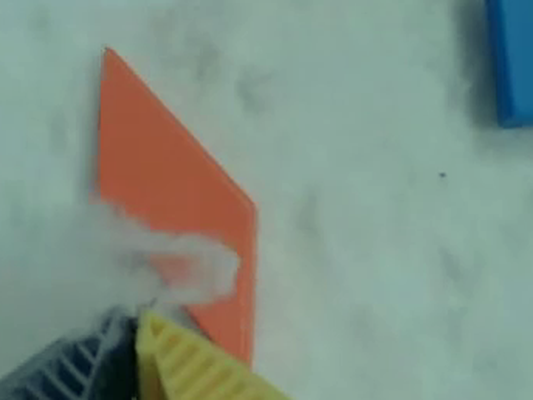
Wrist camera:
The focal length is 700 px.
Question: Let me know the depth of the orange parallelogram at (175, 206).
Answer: 13.5 cm

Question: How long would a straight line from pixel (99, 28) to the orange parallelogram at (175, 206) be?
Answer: 4.7 cm

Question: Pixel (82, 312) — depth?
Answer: 14.2 cm

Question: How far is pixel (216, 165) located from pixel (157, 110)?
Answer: 1.6 cm

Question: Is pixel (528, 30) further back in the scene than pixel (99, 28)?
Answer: no

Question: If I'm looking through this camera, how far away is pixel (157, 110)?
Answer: 13.9 cm

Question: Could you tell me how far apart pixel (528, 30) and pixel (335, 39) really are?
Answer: 3.6 cm

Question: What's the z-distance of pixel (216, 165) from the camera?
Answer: 13.7 cm

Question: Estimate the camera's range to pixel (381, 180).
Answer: 14.6 cm

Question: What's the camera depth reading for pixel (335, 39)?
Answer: 15.0 cm

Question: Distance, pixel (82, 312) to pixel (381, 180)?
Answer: 6.6 cm

